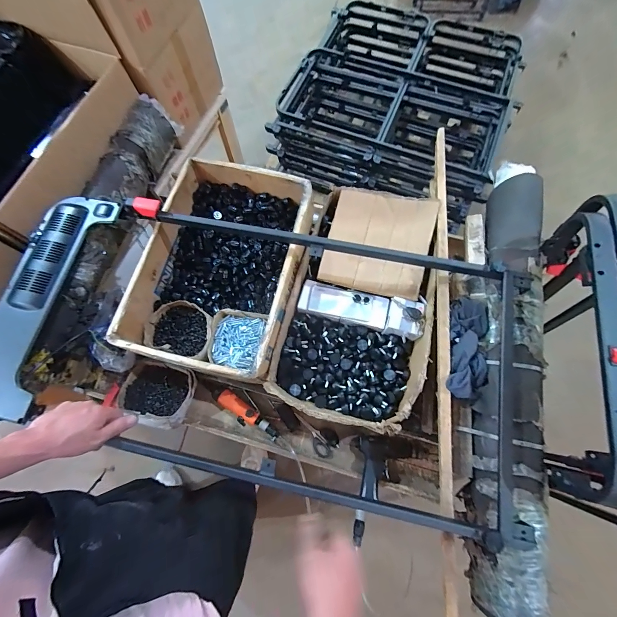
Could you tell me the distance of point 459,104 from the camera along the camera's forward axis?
55.91 inches

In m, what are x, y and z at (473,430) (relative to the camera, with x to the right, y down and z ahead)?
(0.327, 0.241, 0.581)

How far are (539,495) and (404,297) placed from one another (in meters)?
0.443

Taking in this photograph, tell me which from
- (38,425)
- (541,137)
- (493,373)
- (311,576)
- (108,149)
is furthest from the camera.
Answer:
(541,137)

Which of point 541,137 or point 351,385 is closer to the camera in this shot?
point 351,385

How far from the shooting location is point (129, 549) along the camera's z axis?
33.2cm

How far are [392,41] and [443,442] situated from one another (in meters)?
2.123

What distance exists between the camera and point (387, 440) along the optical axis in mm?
740

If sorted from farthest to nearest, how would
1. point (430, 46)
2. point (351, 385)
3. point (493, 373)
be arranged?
point (430, 46) > point (351, 385) > point (493, 373)

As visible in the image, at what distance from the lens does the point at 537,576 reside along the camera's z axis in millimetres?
481

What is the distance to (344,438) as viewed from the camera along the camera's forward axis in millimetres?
763

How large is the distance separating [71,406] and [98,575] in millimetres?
337

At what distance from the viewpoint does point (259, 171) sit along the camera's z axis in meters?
0.762

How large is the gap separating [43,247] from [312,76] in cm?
151.9

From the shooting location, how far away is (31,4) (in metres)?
0.733

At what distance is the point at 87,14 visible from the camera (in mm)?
703

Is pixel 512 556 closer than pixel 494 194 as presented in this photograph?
Yes

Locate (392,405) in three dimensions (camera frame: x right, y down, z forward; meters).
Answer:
(0.195, 0.225, 0.678)

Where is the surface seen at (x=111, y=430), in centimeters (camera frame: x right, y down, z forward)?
(-34.9, 21.6, 51.8)

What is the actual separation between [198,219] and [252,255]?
16.9cm

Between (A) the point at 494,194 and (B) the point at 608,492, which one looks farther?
(A) the point at 494,194

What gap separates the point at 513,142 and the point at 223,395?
2.318 metres

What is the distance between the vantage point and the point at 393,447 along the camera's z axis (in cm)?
72.9
